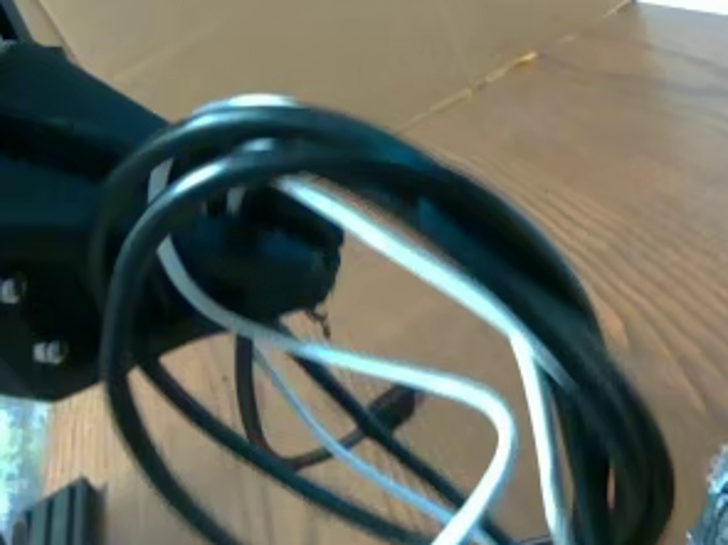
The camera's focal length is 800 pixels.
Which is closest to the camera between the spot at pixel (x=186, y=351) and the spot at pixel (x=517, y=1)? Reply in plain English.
In the depth comparison of the spot at pixel (x=186, y=351) and the spot at pixel (x=517, y=1), the closer one is the spot at pixel (x=186, y=351).
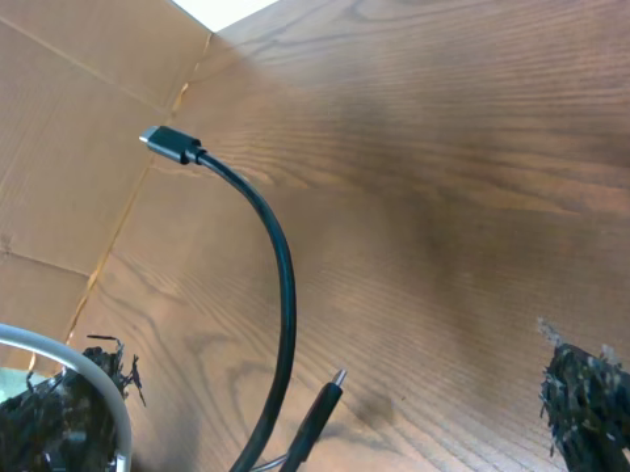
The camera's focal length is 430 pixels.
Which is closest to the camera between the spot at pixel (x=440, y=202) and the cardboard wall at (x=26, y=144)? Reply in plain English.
In the depth comparison of the spot at pixel (x=440, y=202) and the cardboard wall at (x=26, y=144), the closer one is the spot at pixel (x=440, y=202).
